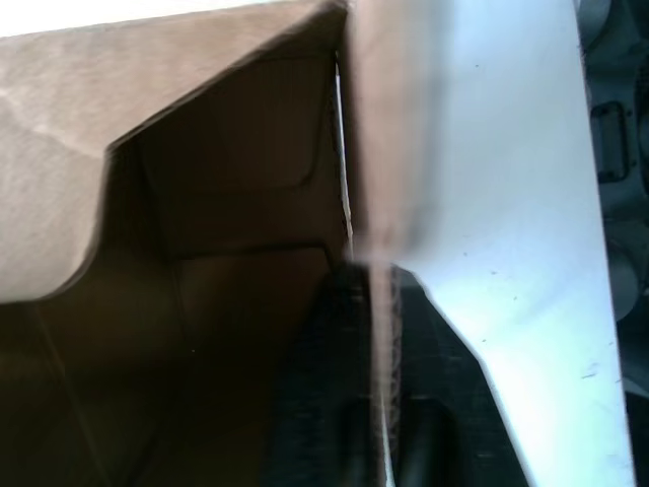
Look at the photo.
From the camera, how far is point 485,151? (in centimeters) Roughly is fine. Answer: Around 17 cm
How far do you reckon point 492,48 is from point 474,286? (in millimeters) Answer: Around 100 mm
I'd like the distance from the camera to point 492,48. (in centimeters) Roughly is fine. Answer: Around 16 cm
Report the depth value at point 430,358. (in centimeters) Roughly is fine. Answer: Around 6 cm
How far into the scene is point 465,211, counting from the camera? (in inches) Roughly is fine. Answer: Around 7 in
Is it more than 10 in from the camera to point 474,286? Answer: No
